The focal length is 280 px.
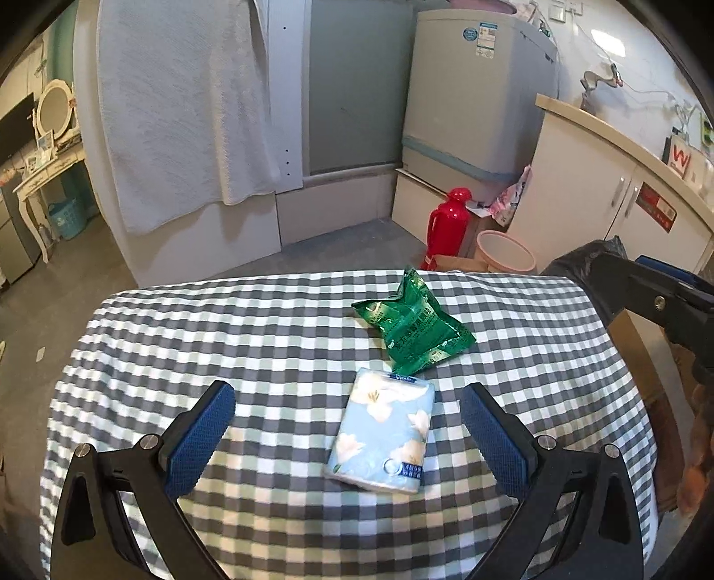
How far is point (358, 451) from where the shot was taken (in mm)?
135

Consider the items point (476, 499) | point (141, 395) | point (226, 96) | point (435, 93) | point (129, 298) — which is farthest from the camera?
point (435, 93)

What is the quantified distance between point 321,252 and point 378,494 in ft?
3.487

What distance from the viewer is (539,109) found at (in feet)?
2.051

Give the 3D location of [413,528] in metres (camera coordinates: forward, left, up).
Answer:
(0.117, -0.039, -0.129)

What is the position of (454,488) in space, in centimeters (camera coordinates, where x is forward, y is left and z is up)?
(13.3, -6.7, -11.3)

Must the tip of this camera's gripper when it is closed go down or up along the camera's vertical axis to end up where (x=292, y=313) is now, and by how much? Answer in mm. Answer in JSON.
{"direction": "up", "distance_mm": 29}

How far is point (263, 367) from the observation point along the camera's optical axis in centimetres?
19.0

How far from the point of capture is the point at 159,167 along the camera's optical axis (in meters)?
0.594

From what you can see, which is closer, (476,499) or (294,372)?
(476,499)

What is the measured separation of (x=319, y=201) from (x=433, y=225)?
48.3cm

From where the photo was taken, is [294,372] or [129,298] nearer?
[294,372]

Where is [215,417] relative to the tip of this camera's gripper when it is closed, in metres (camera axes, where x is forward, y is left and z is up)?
(-0.042, 0.049, -0.007)

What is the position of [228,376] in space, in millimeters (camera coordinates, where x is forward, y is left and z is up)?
(182, 85, -51)

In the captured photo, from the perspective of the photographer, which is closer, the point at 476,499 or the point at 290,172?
the point at 476,499

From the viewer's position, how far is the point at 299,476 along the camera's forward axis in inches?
5.45

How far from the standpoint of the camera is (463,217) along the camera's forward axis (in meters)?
0.844

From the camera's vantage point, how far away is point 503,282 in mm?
262

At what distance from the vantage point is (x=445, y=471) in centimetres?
14.1

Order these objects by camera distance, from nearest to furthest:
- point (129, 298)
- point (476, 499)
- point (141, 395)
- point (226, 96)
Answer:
point (476, 499)
point (141, 395)
point (129, 298)
point (226, 96)

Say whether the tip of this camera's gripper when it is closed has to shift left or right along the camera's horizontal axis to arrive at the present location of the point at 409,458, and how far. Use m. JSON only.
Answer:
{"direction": "right", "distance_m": 0.035}

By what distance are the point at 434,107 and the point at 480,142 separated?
0.244 m

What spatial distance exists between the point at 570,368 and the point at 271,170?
948 millimetres

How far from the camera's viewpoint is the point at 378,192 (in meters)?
1.215

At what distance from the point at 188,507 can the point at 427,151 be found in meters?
1.190

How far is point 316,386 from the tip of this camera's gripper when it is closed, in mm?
59

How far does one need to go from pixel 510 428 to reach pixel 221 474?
157 millimetres
